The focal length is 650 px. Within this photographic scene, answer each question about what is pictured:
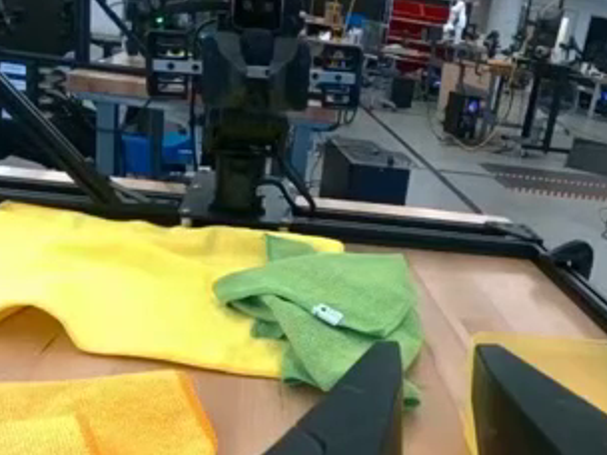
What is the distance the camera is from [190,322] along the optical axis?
0.516 meters

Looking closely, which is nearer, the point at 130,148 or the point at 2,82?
the point at 2,82

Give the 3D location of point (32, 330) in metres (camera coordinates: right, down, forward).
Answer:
(-0.195, 0.076, 0.489)

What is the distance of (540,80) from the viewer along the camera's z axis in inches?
196.76

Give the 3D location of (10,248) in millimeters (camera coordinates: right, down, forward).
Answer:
(-262, 21, 619)

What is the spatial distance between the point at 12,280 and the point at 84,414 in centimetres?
20.5

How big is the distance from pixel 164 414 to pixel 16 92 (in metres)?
0.470

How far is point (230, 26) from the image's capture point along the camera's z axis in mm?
585

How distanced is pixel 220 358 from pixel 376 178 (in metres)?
1.982

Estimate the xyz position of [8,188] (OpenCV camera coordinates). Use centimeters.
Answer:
(-32.5, -4.1, 76.7)

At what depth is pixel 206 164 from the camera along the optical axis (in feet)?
2.769

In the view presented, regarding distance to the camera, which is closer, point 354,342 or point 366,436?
point 366,436

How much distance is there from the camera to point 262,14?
581mm

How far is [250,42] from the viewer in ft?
1.869

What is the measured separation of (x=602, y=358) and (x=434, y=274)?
0.903ft

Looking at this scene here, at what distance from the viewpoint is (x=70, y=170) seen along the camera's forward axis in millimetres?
741

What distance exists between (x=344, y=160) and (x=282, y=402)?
2043 mm

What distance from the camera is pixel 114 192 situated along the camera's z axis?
0.744 metres

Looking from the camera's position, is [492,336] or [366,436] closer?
[366,436]

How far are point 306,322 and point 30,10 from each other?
6.436 ft

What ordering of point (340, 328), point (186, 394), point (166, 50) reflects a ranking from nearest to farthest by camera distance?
point (186, 394), point (340, 328), point (166, 50)

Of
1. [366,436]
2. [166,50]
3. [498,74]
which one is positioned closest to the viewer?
[366,436]

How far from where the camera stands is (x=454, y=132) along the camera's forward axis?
5367mm
